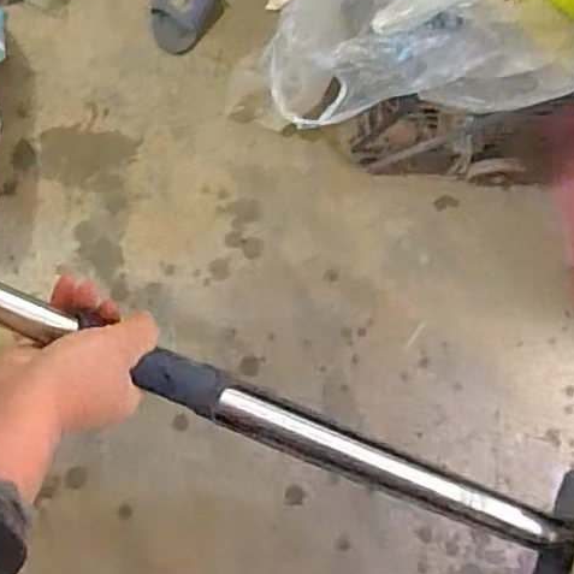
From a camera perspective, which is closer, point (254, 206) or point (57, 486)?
point (57, 486)

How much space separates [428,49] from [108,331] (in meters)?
0.705

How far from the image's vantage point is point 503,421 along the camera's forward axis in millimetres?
1441

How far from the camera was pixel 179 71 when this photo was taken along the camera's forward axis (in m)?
1.415

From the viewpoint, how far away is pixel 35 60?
1.360 m

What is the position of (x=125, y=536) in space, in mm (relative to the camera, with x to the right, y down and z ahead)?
(-282, 408, 1291)

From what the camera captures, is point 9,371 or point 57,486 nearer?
point 9,371

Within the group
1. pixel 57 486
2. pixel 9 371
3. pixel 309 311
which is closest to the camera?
pixel 9 371

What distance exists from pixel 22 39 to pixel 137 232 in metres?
0.494

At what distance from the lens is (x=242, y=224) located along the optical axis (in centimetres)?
138.8

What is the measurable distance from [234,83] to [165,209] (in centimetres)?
29.3

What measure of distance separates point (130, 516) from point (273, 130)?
0.744 metres

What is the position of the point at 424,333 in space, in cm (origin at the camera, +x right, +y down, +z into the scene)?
(24.6, 7.3, 143.5)

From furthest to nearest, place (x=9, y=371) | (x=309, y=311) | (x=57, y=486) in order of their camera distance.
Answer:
(x=309, y=311) > (x=57, y=486) > (x=9, y=371)

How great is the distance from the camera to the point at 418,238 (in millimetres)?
1451

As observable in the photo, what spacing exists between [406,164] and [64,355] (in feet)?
3.656

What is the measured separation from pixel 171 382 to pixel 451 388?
3.277ft

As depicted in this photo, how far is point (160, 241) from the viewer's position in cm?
133.2

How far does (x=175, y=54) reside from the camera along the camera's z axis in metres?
1.418

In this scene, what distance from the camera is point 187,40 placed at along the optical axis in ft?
4.650

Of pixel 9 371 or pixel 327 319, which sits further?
pixel 327 319

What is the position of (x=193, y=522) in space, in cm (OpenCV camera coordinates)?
(-17.2, 39.1, 132.4)

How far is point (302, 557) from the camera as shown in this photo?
1325mm
